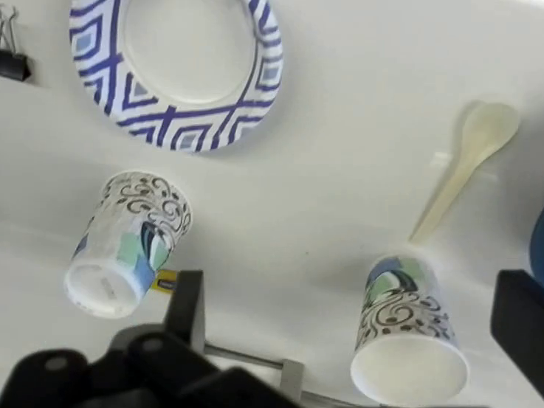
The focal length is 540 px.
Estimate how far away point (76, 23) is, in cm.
37.1
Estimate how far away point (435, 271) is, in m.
0.49
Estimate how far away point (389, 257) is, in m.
0.47
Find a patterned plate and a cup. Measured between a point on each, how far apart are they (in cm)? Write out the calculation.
Patterned plate: at (182, 127), depth ≈ 41.7 cm
Cup: at (139, 223), depth ≈ 43.2 cm
Gap across the image ≈ 8.2 cm
Depth gap = 43.2 - 41.7 = 1.5 cm
Straight-line distance = sqrt(gap across the image^2 + depth gap^2) = sqrt(8.2^2 + 1.5^2) = 8.3 cm
